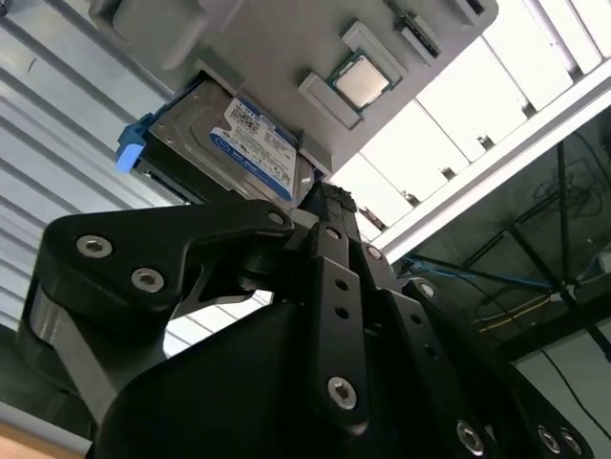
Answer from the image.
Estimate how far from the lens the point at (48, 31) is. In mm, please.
286
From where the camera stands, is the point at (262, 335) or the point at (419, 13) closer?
point at (262, 335)
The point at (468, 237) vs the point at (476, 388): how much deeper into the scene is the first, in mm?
1271
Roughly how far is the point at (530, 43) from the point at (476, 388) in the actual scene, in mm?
292
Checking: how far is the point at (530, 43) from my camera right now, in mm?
285
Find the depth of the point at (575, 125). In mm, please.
316
